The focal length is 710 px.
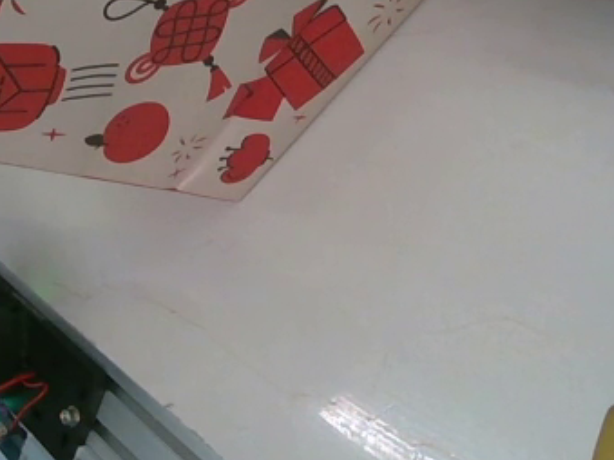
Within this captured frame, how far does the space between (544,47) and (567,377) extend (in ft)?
0.47

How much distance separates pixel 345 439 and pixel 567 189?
0.16m

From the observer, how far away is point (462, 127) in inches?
13.61

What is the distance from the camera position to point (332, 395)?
1.214 ft

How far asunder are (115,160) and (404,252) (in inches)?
5.77

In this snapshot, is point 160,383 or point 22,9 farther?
point 160,383

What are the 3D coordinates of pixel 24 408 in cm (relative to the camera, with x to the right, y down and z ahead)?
(-19.6, 12.4, 48.2)

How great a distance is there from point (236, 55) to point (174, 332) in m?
0.19

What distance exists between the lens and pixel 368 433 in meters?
0.36

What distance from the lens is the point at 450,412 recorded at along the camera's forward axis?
1.101ft

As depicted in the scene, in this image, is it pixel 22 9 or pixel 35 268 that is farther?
pixel 35 268

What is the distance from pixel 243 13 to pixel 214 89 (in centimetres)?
4.2

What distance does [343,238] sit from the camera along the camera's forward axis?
1.234ft

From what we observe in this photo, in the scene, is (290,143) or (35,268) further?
(35,268)

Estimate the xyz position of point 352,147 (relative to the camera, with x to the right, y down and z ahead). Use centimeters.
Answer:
(2.3, -4.4, 37.9)

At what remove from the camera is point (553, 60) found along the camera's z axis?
12.81 inches

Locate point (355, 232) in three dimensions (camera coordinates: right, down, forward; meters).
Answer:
(0.024, 0.001, 0.372)

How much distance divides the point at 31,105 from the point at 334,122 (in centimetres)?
17.2

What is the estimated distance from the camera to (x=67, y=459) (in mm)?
468

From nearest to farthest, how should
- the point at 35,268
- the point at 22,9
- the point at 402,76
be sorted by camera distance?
the point at 22,9 < the point at 402,76 < the point at 35,268

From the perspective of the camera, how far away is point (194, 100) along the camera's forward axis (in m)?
0.32

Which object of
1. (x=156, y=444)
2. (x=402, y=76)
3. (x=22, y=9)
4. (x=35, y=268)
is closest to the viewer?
(x=22, y=9)

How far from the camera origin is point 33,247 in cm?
52.8
